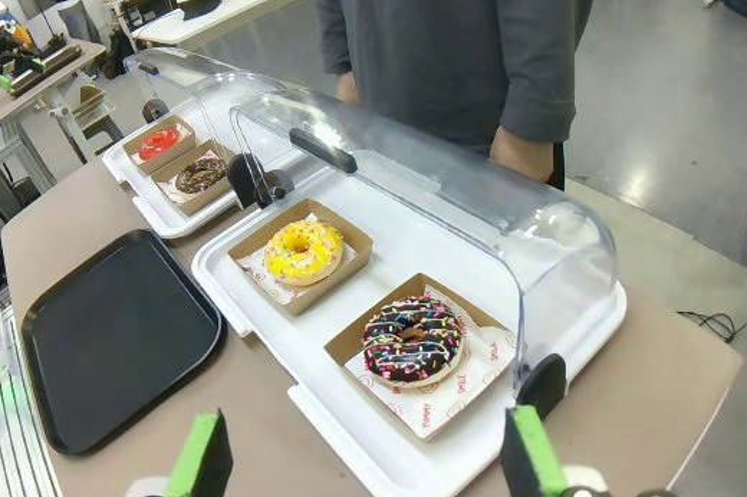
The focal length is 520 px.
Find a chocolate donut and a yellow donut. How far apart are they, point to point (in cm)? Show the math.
Chocolate donut: pixel (413, 339), depth ~ 45.6 cm
Yellow donut: pixel (305, 250), depth ~ 60.3 cm
Gap across the image ~ 13.5 cm
Depth gap = 60.3 - 45.6 = 14.7 cm
Distance = sqrt(gap across the image**2 + depth gap**2) = sqrt(13.5**2 + 14.7**2) = 20.0 cm
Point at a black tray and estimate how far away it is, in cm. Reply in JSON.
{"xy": [125, 328], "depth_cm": 63.6}
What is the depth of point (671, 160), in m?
1.728
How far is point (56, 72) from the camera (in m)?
1.906
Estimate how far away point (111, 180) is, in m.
0.947
